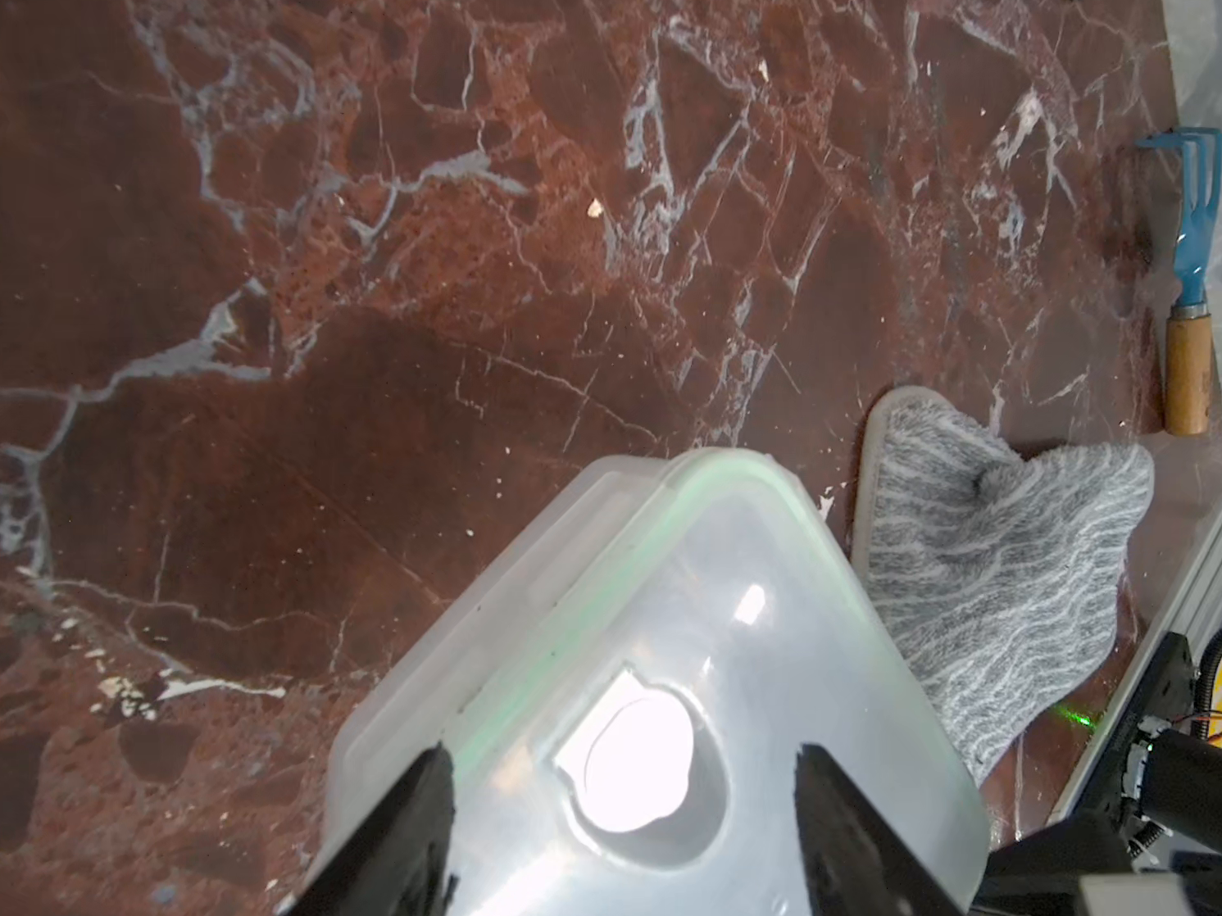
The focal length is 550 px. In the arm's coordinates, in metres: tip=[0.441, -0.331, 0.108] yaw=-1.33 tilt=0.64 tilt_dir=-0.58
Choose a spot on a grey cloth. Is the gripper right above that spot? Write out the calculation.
Grey cloth: at (989, 546)
Where the gripper would land: (489, 618)
Error right in the image ≈ 0.244 m
Error up in the image ≈ 0.003 m
Image right, in the arm's axes = (cos(yaw), sin(yaw)) = (cos(-1.33), sin(-1.33)) = (0.238, -0.971)
Image up, in the arm's axes = (-sin(yaw), cos(yaw)) = (0.971, 0.238)
Move = error right × image right + error up × image up = 0.244 × (0.238, -0.971) + 0.003 × (0.971, 0.238) = (0.061, -0.236) m
Goal = tip + move = (0.441, -0.331) + (0.061, -0.236) = (0.502, -0.567) m
Length of the move = √(0.061² + (-0.236)²) = 0.244 m
Lined up (within 0.02 m)? 0.244 ≥ 0.02, so no
